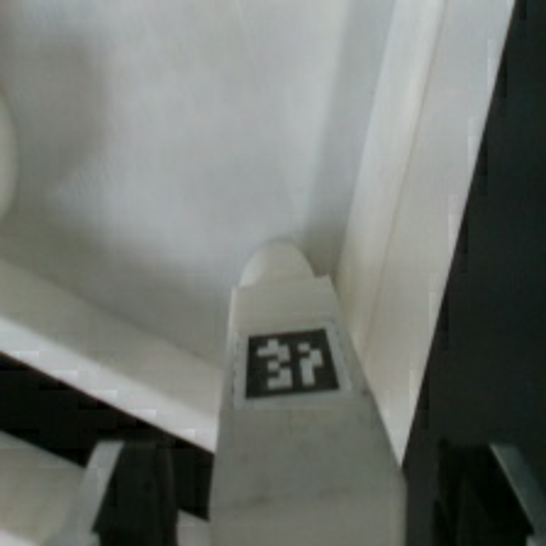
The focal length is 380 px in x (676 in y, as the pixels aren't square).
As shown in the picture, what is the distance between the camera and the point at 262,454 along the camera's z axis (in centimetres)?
6.8

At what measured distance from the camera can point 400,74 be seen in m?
0.12

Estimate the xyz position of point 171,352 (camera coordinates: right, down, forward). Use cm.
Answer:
(-4.1, 1.8, 14.9)

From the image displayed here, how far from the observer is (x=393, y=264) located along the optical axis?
125 mm

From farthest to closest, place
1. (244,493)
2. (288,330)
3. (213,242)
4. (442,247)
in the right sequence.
(213,242)
(442,247)
(288,330)
(244,493)

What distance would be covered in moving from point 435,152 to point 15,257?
14.8 centimetres

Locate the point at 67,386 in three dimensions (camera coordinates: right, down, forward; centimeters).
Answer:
(-8.2, 2.6, 15.2)

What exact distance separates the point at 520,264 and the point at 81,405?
0.586ft

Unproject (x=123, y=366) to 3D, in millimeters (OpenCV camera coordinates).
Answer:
(-53, 19, 133)

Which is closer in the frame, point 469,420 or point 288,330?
point 288,330

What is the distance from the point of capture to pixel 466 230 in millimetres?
153

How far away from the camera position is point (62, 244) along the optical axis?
143 mm

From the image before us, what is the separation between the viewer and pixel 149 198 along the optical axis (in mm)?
142

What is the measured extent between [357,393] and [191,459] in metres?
0.10

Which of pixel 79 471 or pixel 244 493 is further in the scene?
pixel 79 471

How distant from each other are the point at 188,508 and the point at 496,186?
143 millimetres

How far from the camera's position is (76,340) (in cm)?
13.6

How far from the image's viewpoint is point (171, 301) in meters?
0.15

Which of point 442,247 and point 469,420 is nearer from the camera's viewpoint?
point 442,247

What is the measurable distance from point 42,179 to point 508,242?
7.00 inches

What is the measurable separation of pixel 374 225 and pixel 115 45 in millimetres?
95

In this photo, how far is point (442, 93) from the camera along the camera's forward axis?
11.8 cm

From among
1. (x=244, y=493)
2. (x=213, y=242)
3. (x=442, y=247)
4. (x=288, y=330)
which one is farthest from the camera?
(x=213, y=242)
